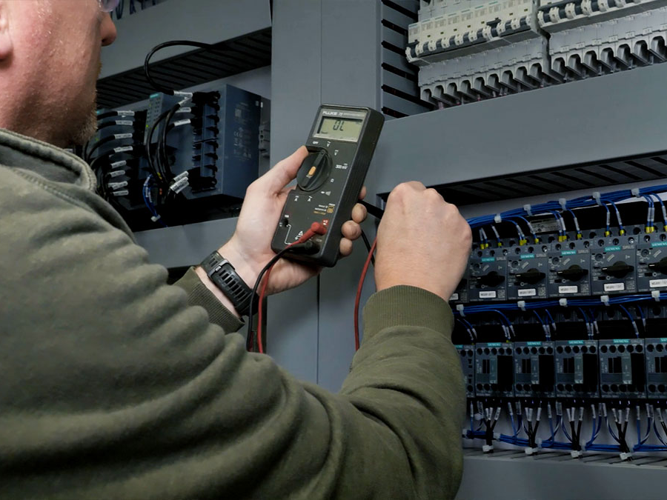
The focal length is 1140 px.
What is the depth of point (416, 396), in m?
0.980
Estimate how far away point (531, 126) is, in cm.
126.7
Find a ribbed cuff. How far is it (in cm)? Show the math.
Position in the image: (407, 310)
Edge pixels: (364, 310), (453, 313)
Apparent size = sqrt((453 - 364)^2 + (313 - 310)^2) = 89 px
Real size: about 8.4 cm
Distance from the camera = focal length * real size / apparent size = 1140 * 8.4 / 89 = 107.6 cm
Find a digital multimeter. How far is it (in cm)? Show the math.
Position in the image: (330, 181)
Edge pixels: (299, 260), (358, 107)
Apparent size = sqrt((358 - 299)^2 + (260 - 107)^2) = 164 px
Real size: about 19.1 cm
Distance from the camera = focal length * real size / apparent size = 1140 * 19.1 / 164 = 132.8 cm
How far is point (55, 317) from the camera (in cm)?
82.4
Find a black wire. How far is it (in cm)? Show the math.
Position in the image: (256, 288)
Edge pixels: (245, 345), (287, 247)
Apparent size = sqrt((287 - 245)^2 + (345 - 247)^2) = 107 px
Real size: about 12.4 cm
Distance from the camera = focal length * real size / apparent size = 1140 * 12.4 / 107 = 132.1 cm
